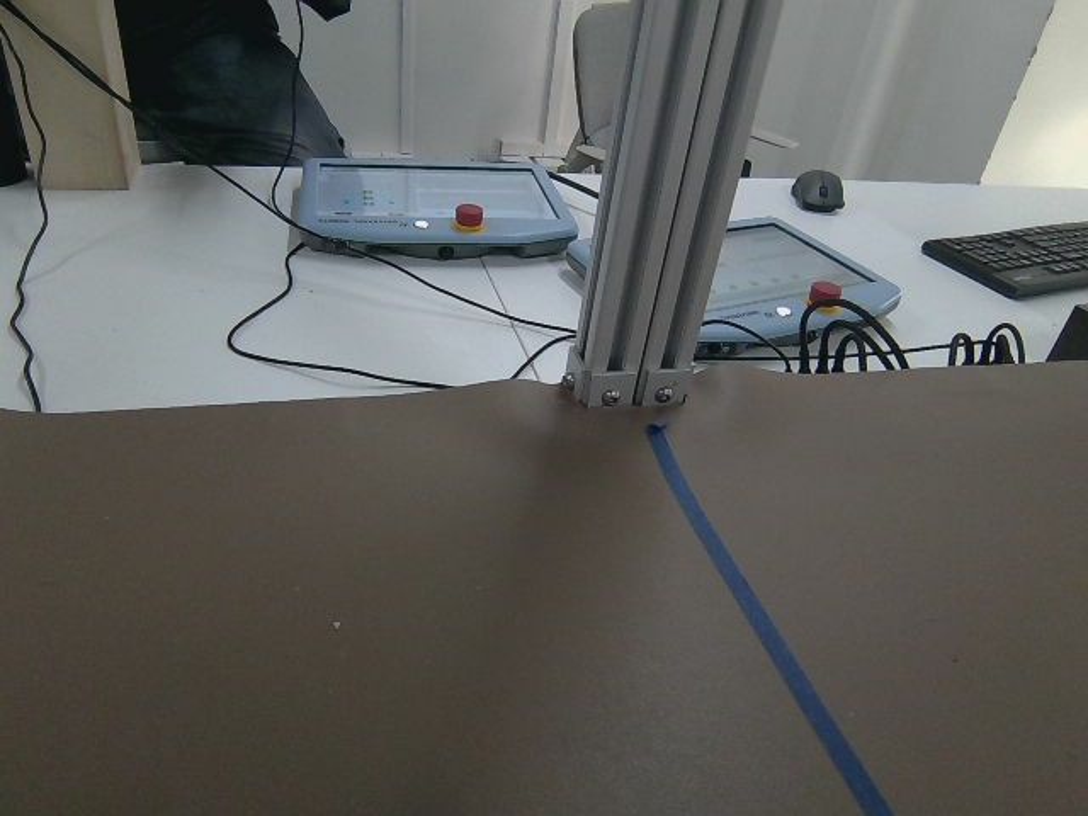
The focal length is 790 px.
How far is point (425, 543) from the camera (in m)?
0.349
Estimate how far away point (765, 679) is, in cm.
30.9
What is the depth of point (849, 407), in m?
0.483
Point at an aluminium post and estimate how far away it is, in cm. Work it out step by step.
Position in the image: (655, 206)
Opposite edges: (602, 188), (729, 212)
Size in pixels = √((729 - 602)² + (212 - 188)²) = 129 px
Real size ≈ 6.4 cm
Depth = focal length · real size / size in pixels = 790 · 6.4 / 129 = 39.2 cm
